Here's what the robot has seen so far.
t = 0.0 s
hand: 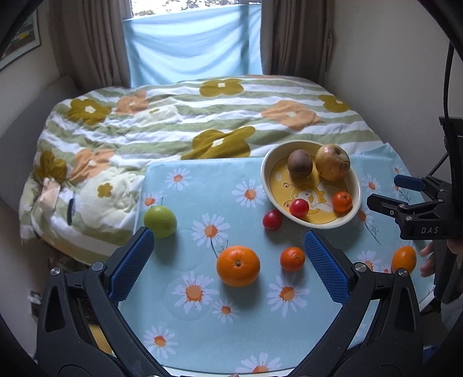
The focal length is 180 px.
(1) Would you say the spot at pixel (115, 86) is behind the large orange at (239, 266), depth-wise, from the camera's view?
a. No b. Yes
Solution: b.
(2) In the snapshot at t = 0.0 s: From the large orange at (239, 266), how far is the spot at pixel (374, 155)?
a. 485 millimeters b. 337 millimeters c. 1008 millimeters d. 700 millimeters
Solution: a.
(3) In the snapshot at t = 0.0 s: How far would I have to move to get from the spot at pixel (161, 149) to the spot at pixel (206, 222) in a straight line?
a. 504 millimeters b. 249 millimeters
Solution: a.
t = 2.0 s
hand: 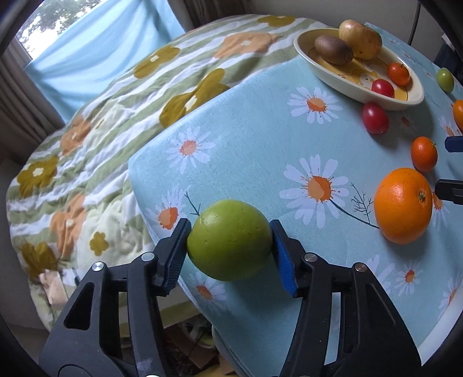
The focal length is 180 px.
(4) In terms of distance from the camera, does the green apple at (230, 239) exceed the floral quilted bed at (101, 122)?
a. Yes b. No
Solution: b.
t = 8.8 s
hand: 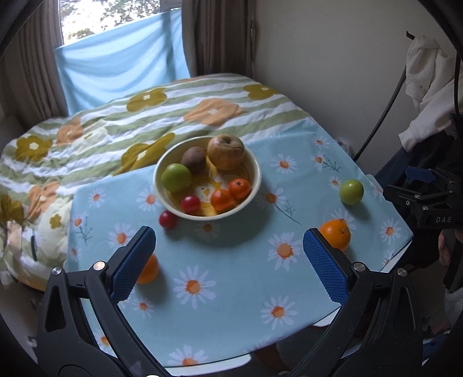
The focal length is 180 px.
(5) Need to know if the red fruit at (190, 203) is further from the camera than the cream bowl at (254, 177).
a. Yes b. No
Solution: b.
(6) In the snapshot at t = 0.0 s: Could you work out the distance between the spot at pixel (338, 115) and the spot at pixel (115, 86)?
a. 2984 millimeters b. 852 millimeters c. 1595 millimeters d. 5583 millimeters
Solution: c.
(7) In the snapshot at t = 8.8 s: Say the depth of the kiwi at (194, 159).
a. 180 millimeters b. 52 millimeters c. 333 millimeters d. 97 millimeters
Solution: c.
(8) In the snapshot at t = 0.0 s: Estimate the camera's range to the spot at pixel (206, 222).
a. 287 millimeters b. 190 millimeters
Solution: a.
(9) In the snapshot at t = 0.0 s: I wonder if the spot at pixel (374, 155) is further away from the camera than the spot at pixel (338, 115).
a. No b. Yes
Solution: a.
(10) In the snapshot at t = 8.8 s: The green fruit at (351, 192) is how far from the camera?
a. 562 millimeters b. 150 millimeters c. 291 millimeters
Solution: c.
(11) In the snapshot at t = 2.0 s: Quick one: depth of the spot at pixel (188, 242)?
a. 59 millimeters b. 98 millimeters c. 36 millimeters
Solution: b.
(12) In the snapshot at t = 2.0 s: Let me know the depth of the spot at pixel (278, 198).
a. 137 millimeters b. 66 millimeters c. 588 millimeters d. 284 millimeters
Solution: a.
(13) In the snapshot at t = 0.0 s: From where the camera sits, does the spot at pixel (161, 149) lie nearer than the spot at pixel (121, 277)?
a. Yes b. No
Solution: b.
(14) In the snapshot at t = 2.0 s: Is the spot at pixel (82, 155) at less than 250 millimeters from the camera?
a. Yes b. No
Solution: b.
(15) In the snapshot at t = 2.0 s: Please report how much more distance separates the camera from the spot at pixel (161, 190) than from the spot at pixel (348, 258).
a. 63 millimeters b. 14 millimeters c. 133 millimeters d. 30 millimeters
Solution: a.
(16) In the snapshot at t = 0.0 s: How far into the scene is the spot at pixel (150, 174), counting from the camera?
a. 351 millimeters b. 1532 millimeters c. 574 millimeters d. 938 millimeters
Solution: a.
